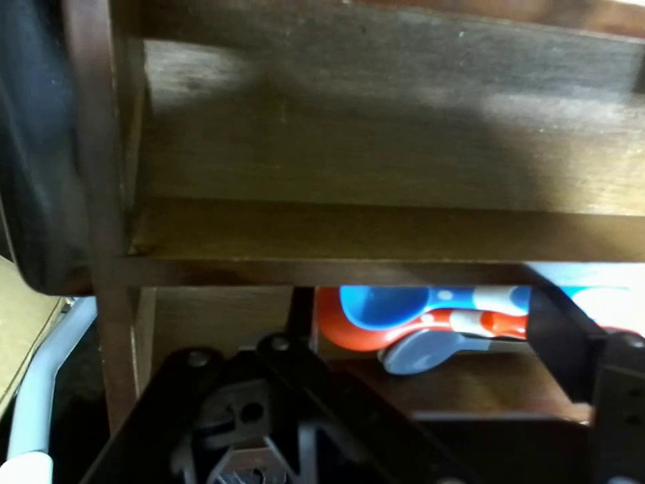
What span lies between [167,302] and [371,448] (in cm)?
11.9

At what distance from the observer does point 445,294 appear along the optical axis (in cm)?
17.3

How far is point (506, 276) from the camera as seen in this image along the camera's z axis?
151 millimetres

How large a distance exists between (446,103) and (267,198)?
0.224 ft

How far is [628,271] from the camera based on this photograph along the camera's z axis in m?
0.159

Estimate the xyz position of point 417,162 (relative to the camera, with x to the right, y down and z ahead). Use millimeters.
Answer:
(33, -28, 172)

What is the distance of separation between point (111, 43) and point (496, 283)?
122 millimetres

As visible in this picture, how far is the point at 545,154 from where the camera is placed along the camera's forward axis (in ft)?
0.584

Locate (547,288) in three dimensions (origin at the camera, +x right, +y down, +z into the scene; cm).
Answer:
(7.1, 1.4, 15.3)

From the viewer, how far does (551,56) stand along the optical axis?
0.535ft

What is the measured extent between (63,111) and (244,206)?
0.060 metres

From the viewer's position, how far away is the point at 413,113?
16.4 cm

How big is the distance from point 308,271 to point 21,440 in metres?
0.286

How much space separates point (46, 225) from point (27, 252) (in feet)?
0.045

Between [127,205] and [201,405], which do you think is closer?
[201,405]

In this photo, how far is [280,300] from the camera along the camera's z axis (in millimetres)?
187

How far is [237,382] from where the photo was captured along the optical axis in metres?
0.113

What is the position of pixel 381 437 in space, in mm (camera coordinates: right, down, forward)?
(10, 33, 82)

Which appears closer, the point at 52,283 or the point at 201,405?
the point at 201,405

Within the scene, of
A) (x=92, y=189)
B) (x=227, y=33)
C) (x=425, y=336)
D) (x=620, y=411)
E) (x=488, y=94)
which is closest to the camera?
(x=620, y=411)

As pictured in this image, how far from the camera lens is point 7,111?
0.149m

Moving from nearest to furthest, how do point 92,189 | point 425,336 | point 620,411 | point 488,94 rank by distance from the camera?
point 620,411
point 92,189
point 488,94
point 425,336

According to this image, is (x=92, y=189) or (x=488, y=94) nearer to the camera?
(x=92, y=189)
